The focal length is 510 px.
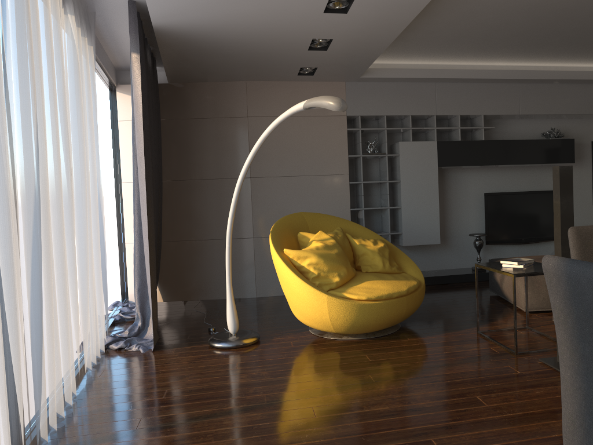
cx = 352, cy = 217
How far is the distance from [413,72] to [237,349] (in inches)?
150

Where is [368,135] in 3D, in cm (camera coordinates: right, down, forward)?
(21, -104, 652)

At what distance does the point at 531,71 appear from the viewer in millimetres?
6327

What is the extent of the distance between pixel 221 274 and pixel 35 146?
12.1 ft

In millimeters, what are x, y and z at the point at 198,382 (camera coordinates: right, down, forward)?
(-970, 1038, 3214)

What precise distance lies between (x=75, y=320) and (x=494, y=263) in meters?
2.95

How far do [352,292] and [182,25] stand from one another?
2434 mm

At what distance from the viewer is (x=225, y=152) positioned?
19.2ft

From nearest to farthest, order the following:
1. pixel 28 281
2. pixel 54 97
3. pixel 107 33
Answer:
pixel 28 281 → pixel 54 97 → pixel 107 33

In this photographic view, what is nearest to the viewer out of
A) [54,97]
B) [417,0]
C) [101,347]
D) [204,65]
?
[54,97]

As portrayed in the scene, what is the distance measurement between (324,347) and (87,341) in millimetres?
1619

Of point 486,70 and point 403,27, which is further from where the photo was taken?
point 486,70

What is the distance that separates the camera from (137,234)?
4227 mm

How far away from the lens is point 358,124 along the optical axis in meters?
6.19

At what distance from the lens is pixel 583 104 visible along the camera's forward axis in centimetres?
673

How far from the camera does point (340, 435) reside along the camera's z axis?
7.94 ft

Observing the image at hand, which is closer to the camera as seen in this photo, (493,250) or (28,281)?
(28,281)

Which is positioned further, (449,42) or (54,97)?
(449,42)

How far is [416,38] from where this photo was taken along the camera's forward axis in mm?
5113

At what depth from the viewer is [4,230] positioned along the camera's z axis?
199cm

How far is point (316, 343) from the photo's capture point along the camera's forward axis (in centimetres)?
396

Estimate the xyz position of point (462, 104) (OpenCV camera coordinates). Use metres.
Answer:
(1.38, -1.41, 6.38)

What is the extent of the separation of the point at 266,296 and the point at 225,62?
2.63m
